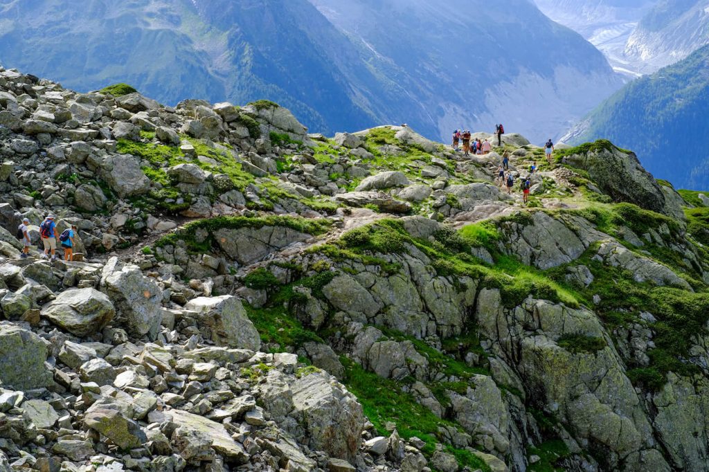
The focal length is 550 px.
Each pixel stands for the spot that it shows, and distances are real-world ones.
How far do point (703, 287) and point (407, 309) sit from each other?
94.1 feet

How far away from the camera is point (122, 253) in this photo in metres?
33.2

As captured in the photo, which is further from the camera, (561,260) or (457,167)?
(457,167)

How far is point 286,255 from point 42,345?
20390mm

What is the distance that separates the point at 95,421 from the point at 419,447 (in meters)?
15.2

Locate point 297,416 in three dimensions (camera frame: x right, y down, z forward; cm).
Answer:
(-221, 700, 2138)

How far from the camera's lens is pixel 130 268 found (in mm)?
24719

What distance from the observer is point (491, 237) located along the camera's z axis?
153ft

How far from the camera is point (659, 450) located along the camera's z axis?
3616cm

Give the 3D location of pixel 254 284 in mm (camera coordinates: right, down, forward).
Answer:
(-6203, 3026, 34281)

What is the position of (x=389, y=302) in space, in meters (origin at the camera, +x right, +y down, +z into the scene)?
(2.34, 4.47, 37.00)

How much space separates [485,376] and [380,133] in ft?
154

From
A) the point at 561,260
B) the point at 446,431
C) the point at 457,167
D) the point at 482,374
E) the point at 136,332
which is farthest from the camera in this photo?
the point at 457,167

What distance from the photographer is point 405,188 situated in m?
53.4

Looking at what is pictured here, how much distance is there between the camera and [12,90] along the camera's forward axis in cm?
4672

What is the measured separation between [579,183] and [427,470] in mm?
48850

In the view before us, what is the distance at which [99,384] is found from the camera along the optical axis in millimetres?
18062

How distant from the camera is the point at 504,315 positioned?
129 feet

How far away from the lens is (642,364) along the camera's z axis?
39875mm

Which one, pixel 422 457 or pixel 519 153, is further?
pixel 519 153

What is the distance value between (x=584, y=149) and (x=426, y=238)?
37531 millimetres

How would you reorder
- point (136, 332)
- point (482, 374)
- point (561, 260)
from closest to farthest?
1. point (136, 332)
2. point (482, 374)
3. point (561, 260)
